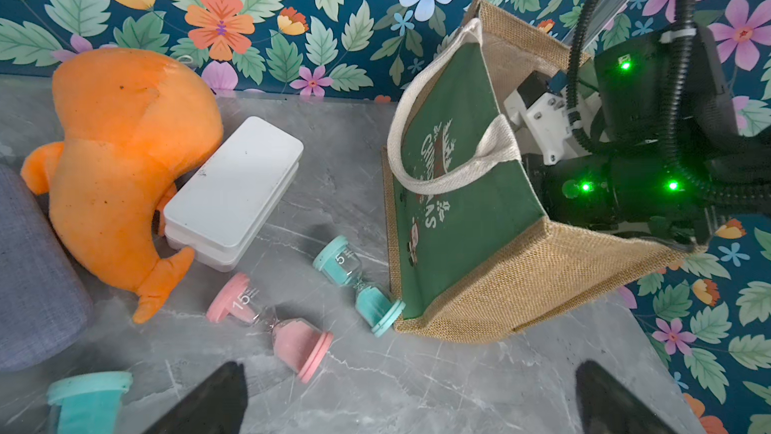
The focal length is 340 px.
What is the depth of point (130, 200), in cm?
27.2
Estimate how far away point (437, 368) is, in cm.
37.2
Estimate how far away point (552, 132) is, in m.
0.291
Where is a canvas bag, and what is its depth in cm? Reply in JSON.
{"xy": [514, 291], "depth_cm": 29.1}
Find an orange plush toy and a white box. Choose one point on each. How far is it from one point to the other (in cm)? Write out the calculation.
Orange plush toy: at (122, 155), depth ≈ 27.4 cm
White box: at (237, 185), depth ≈ 32.0 cm
Offset across the image ≈ 7.2 cm
Depth offset = 32.0 - 27.4 = 4.6 cm
Distance = sqrt(offset across the image^2 + depth offset^2) = sqrt(7.2^2 + 4.6^2) = 8.5 cm
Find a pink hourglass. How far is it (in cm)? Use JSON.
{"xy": [273, 321], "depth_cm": 32.3}
